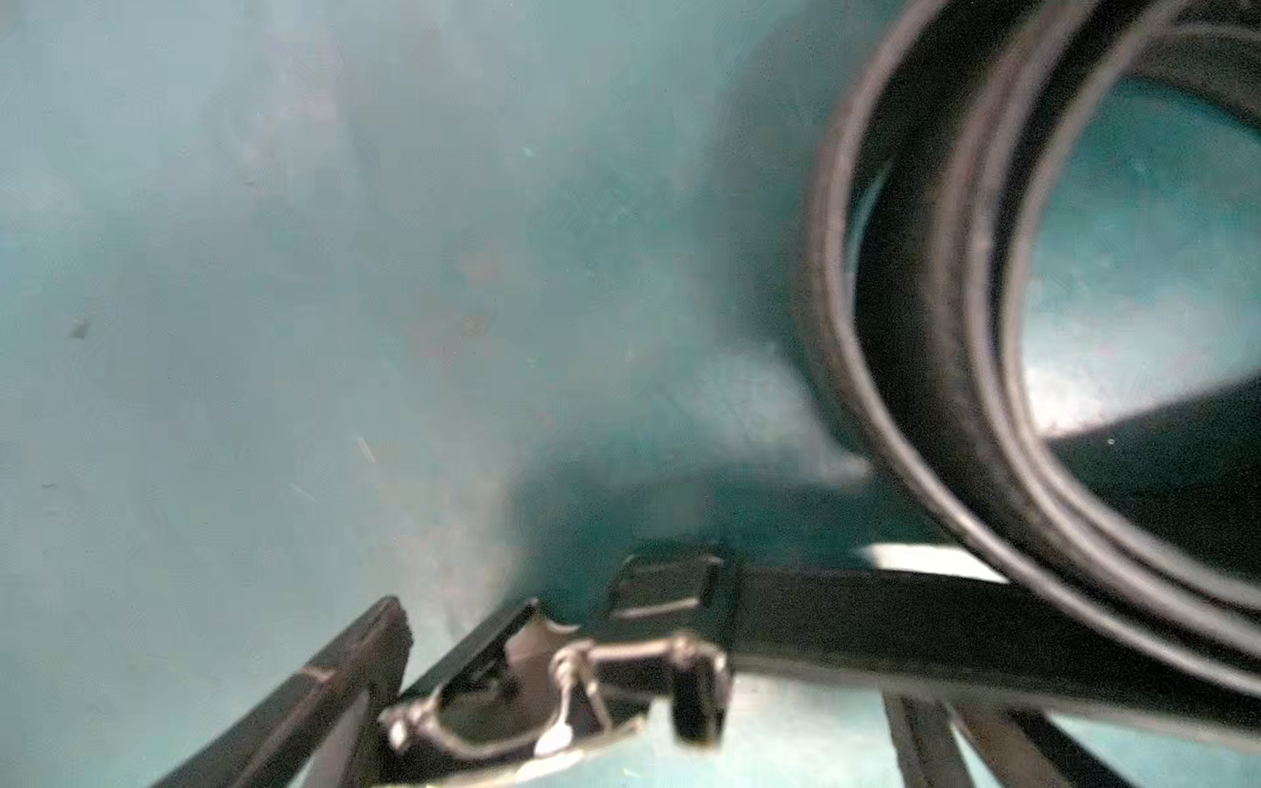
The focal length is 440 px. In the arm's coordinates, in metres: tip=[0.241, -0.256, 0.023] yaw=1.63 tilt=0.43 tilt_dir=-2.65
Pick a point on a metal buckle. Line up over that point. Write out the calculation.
Metal buckle: at (479, 734)
Going straight down, the gripper lands at: (626, 634)
Offset right in the image ≈ -0.020 m
Offset up in the image ≈ -0.004 m
Image right, in the arm's axes = (cos(yaw), sin(yaw)) = (cos(1.63), sin(1.63)) = (-0.059, 0.998)
Image up, in the arm's axes = (-sin(yaw), cos(yaw)) = (-0.998, -0.059)
Move = offset right · image right + offset up · image up = -0.020 · (-0.059, 0.998) + (-0.004) · (-0.998, -0.059) = (0.005, -0.020) m
Goal = tip + move = (0.241, -0.256) + (0.005, -0.020) = (0.246, -0.276) m
Distance to move = √(0.005² + (-0.020)²) = 0.021 m
Lined up to begin with (within 0.02 m)? 0.021 ≥ 0.02, so no
